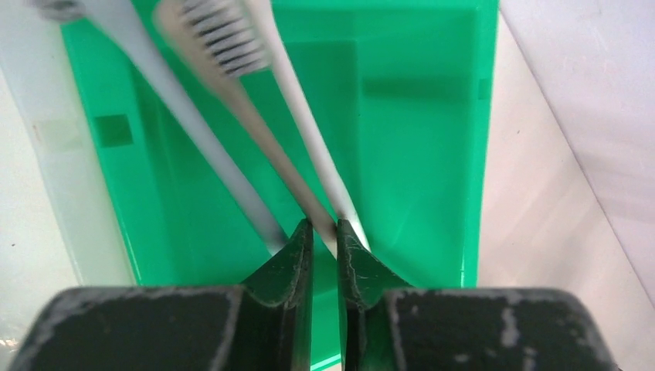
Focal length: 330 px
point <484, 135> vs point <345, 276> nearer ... Point <345, 276>
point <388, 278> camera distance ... 8 centimeters
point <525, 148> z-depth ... 25 centimeters
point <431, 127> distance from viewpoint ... 13 centimeters
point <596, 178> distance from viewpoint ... 28 centimeters
